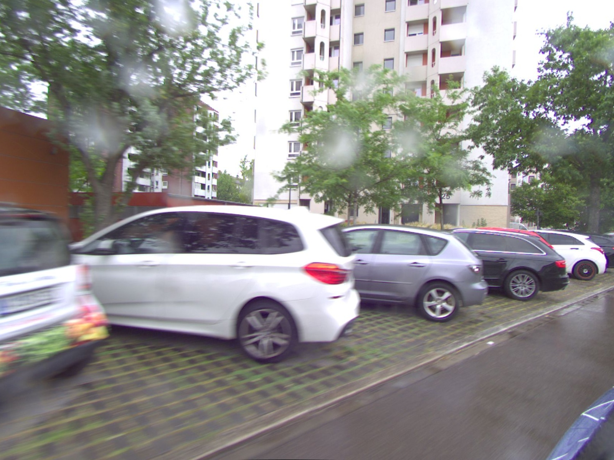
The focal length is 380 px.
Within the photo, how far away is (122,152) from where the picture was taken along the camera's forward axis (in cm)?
994

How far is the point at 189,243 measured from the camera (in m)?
4.52

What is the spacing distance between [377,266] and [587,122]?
18.2 m

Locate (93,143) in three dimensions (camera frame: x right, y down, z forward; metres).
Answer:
(-6.10, -2.36, 10.57)

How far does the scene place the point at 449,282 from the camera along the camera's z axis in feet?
19.9

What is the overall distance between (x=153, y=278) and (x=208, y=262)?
67cm

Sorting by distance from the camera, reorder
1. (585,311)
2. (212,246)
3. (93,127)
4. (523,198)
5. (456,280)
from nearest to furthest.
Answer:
1. (212,246)
2. (456,280)
3. (93,127)
4. (585,311)
5. (523,198)

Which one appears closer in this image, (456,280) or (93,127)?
(456,280)

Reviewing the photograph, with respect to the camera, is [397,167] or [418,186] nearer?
[397,167]

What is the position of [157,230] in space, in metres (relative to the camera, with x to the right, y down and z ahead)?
(-2.10, 0.01, 5.25)

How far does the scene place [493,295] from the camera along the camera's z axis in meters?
8.42

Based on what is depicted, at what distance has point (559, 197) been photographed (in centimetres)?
3556

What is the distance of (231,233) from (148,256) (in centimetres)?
102

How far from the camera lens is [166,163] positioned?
10578 millimetres

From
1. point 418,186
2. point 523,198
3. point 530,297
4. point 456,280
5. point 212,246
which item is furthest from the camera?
point 523,198

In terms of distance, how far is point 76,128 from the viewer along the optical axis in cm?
840

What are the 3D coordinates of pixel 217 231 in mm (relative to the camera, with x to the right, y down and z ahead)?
(-1002, 15, 4194)

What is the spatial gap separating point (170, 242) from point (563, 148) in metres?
17.7

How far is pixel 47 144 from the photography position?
9875mm

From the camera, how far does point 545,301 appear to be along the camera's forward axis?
8094 mm

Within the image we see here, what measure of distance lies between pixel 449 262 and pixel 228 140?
21.1ft

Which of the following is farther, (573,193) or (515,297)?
(573,193)

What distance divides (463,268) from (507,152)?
1263 cm
